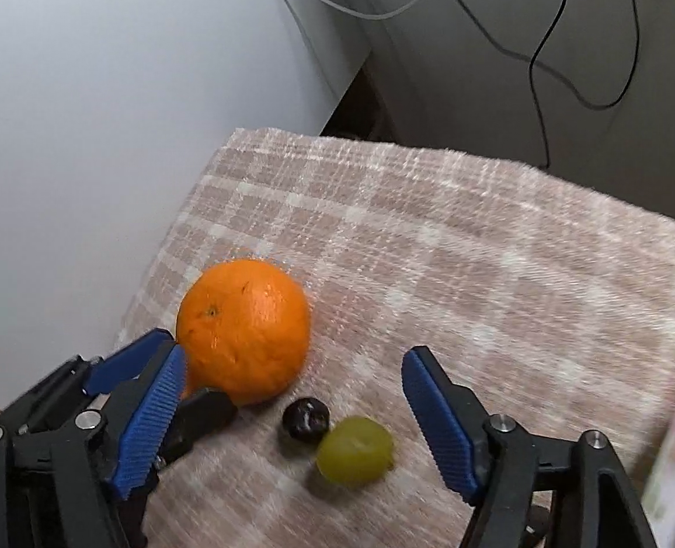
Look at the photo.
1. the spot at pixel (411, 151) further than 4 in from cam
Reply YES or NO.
YES
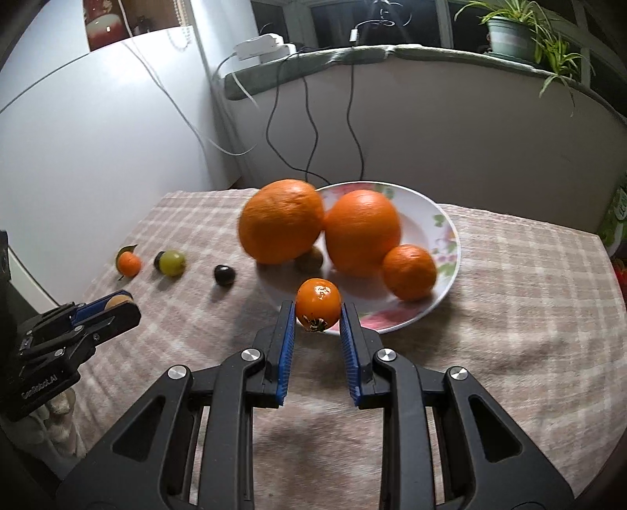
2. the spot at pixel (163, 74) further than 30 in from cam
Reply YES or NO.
NO
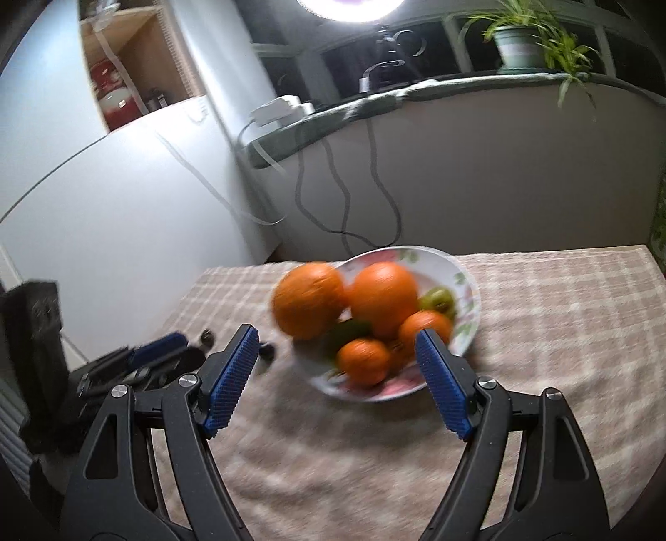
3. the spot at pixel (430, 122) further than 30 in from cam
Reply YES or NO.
NO
